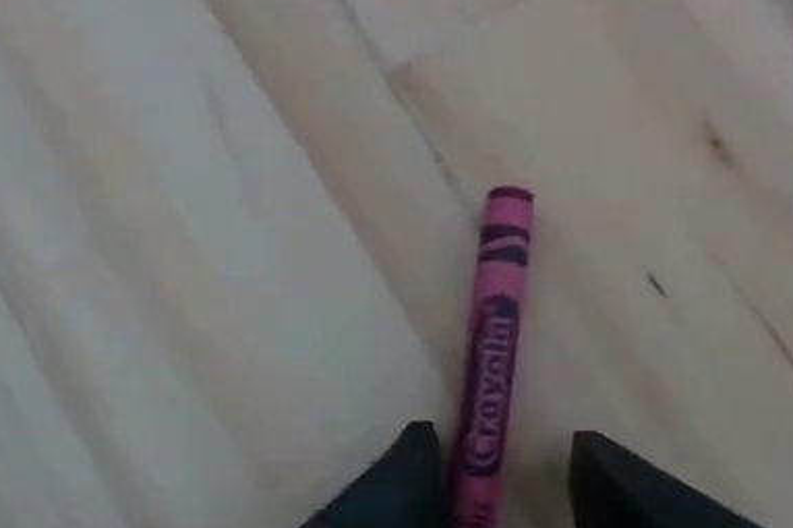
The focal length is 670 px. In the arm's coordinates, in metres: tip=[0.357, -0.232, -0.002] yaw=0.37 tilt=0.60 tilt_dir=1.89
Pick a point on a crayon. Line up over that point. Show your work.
Crayon: at (485, 371)
Where the gripper would land: (511, 456)
Error right in the picture ≈ -0.006 m
Error up in the picture ≈ 0.013 m
Picture right, in the arm's axes = (cos(yaw), sin(yaw)) = (cos(0.37), sin(0.37)) = (0.932, 0.362)
Picture up, in the arm's axes = (-sin(yaw), cos(yaw)) = (-0.362, 0.932)
Move = error right * picture right + error up * picture up = -0.006 * (0.932, 0.362) + 0.013 * (-0.362, 0.932) = (-0.010, 0.010) m
Target = tip + move = (0.357, -0.232) + (-0.010, 0.010) = (0.347, -0.222) m
Distance to move = sqrt((-0.010)^2 + 0.010^2) = 0.014 m
Lined up already (within 0.02 m)? 0.014 < 0.02, so yes
